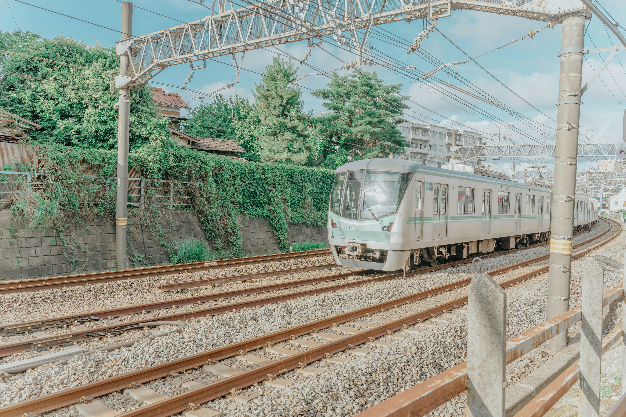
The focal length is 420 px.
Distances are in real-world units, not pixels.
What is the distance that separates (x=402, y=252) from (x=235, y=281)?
4.30 meters

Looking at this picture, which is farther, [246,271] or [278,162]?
[278,162]

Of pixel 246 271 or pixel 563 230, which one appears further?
pixel 246 271

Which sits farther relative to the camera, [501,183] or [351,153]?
[351,153]

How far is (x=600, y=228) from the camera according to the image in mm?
38031

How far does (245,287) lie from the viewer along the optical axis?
9609 mm

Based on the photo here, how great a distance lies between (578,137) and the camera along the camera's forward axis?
5656 mm

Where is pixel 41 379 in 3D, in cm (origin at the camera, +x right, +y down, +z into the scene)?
(-289, 183, 446)

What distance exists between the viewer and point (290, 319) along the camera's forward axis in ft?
23.0

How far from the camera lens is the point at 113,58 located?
17375 mm

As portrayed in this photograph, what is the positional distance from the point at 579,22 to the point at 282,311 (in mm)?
6190

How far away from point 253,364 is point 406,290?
5317 mm

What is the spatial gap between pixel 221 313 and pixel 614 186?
69716 mm

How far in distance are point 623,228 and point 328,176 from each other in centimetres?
3308

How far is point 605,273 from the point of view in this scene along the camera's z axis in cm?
1275

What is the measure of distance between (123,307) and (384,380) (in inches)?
195

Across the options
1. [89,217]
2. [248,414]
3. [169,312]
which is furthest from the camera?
[89,217]

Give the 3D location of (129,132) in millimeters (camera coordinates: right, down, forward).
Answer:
(-7008, -2907, 15992)

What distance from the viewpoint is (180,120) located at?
30.8 m

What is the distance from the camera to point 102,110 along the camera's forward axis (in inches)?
630

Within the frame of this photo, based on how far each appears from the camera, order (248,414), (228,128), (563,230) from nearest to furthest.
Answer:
1. (248,414)
2. (563,230)
3. (228,128)

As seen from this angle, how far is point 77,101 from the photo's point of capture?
1578 centimetres

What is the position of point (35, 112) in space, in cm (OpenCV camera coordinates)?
(-1049, -361, 1580)
